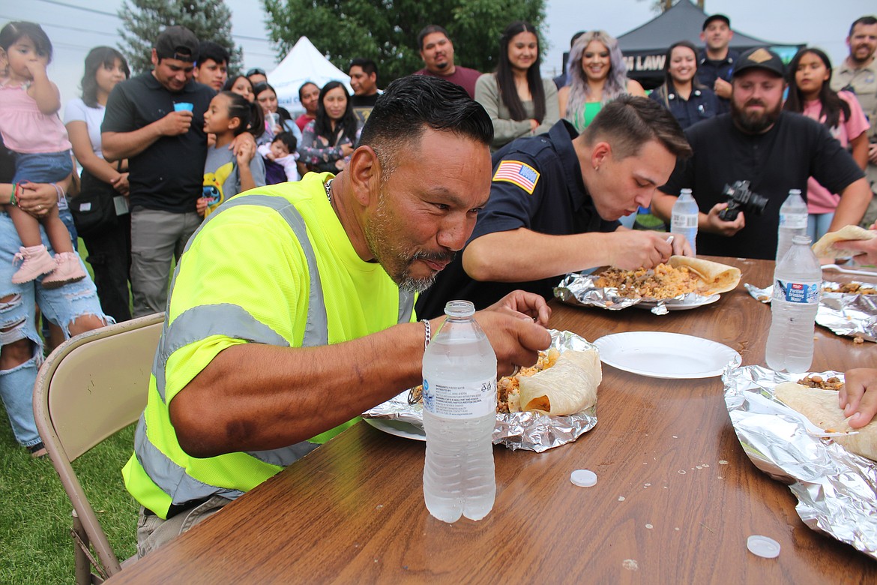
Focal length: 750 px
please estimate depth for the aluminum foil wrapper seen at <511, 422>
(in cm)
83.0cm

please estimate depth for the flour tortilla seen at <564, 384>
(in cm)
88.3cm

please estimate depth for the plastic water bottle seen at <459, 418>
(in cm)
68.4cm

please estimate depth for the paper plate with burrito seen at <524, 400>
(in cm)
89.2cm

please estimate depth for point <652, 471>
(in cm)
77.1cm

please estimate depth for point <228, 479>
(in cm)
82.8cm

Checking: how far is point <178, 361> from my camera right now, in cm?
71.0cm

